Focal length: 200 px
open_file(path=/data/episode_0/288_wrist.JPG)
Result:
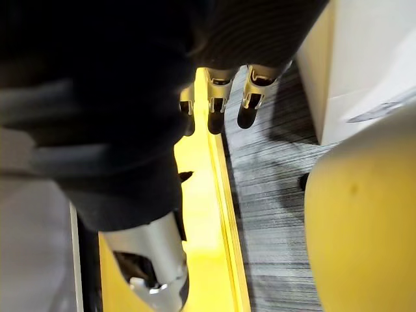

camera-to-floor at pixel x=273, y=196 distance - 0.585 meters
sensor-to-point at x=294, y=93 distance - 0.559 meters
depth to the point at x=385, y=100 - 0.234 meters
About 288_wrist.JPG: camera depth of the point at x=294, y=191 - 0.557 meters
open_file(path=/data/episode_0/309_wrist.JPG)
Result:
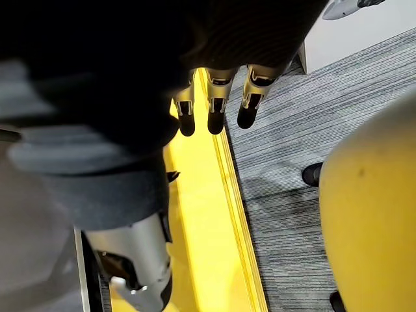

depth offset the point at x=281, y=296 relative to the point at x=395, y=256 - 0.442 meters
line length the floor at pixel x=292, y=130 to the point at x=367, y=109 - 0.169 meters
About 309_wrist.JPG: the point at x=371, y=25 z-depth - 0.405 meters
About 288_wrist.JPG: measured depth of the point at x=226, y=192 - 0.488 meters
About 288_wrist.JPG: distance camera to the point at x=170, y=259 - 0.077 meters
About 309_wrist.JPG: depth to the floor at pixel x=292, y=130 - 0.566 meters
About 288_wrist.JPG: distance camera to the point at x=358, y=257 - 0.109 meters
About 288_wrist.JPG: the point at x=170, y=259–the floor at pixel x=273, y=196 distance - 0.558 meters
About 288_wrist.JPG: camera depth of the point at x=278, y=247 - 0.576 meters
